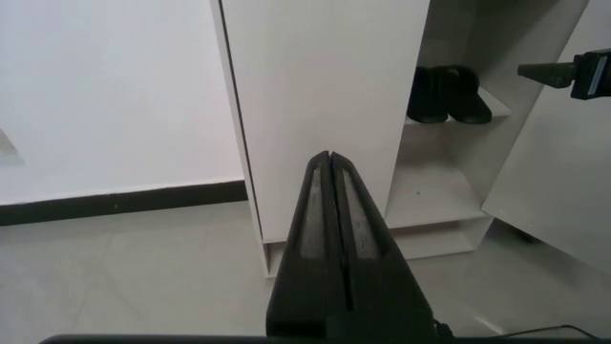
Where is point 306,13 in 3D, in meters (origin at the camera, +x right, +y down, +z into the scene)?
(0.002, -0.182, 0.351)

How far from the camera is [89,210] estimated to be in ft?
2.563

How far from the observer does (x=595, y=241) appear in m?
0.529

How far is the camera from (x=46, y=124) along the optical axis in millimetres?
651

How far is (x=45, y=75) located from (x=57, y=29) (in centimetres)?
9.8

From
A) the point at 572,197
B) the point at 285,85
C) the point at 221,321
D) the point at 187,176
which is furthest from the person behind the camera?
the point at 187,176

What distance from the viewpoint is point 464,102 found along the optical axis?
0.537 meters

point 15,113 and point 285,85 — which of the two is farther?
point 15,113

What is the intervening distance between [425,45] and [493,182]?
320mm

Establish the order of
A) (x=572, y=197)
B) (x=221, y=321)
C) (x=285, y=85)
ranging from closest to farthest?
(x=285, y=85) < (x=572, y=197) < (x=221, y=321)

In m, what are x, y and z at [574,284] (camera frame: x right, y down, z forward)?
(0.597, 0.244, 0.680)

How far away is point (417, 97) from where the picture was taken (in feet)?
1.829

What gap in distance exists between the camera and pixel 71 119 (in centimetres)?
65.2

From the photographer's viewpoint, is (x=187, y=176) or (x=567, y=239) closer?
(x=567, y=239)

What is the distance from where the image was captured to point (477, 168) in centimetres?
66.7

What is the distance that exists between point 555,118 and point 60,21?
2.769 feet

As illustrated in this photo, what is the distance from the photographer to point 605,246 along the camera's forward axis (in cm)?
52.3

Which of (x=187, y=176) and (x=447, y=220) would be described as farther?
(x=187, y=176)

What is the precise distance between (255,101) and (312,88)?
0.252 feet

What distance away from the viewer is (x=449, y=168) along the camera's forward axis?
2.389ft

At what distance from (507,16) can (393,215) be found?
41.4cm

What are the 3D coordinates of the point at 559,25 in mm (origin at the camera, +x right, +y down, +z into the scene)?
(369, -215, 445)

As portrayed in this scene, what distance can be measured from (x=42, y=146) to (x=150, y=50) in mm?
342
